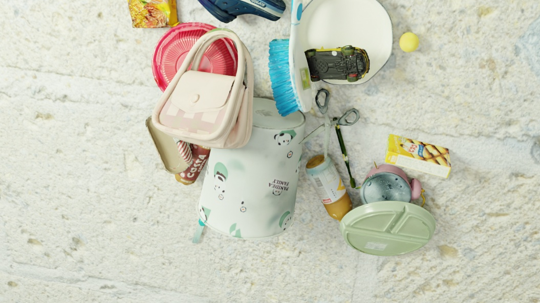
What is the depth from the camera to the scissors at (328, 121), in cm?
101.3
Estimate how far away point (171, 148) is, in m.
1.06
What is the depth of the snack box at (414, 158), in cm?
103.7
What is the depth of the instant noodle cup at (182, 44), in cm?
101.2
